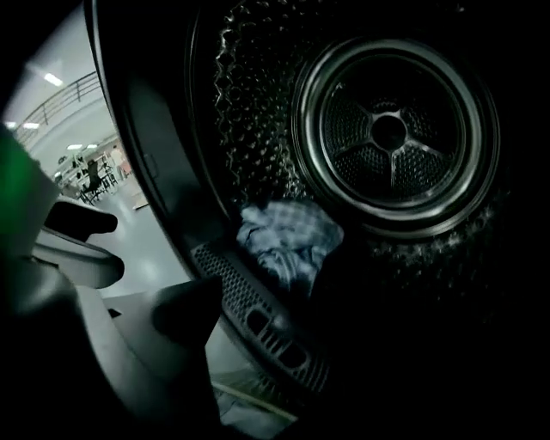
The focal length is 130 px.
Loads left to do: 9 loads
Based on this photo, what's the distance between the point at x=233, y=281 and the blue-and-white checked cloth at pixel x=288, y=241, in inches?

about 3.6 in

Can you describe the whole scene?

The camera looks into a dark metal drum with a dimpled wall, like the inside of a dryer or washing machine, where a crumpled checked cloth is lying. Part of a pale gripper shows at the left. Beyond the opening is a bright room with a shiny floor and ceiling lights.

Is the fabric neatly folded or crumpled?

Crumpled

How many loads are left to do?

There are 9 loads left to do.

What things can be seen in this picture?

A metal drum, a checked cloth, a slotted vent panel at the drum's rim, gripper fingers, and a bright room with ceiling lights and a railing.

